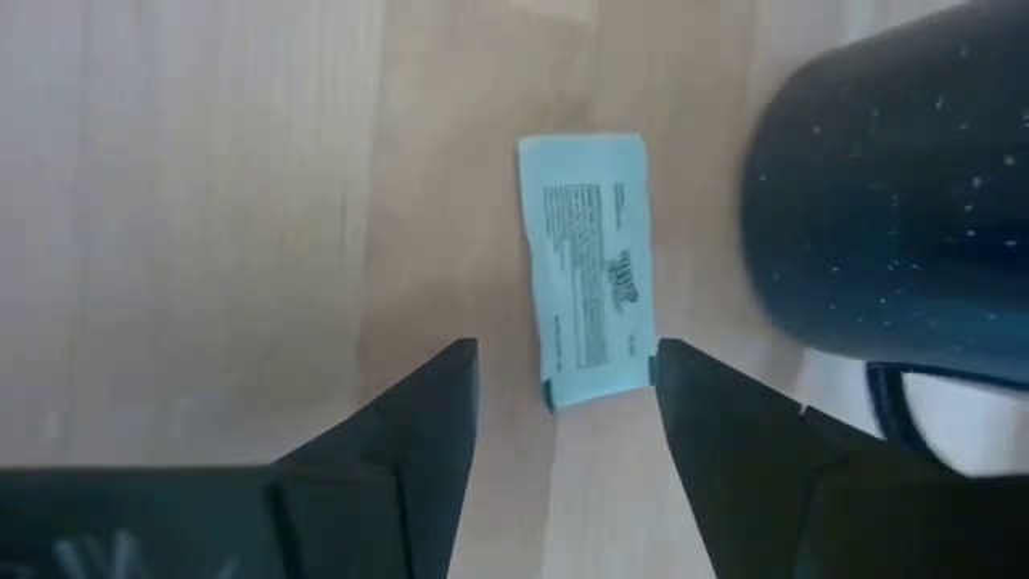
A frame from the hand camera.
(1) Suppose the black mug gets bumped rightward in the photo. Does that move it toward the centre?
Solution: No.
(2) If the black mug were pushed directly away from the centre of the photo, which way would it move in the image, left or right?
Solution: Right.
